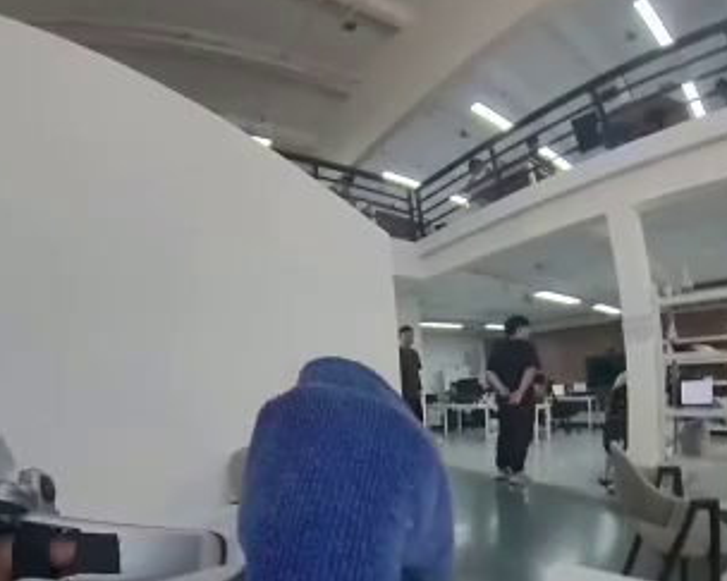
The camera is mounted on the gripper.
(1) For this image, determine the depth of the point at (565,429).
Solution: 6.591 meters.
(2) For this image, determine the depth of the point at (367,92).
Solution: 5.991 meters.
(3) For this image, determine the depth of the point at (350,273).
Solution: 2.162 meters.
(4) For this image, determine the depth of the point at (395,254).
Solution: 4.474 meters.
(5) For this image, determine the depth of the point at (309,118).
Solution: 6.827 meters.
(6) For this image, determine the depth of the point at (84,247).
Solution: 1.345 meters.
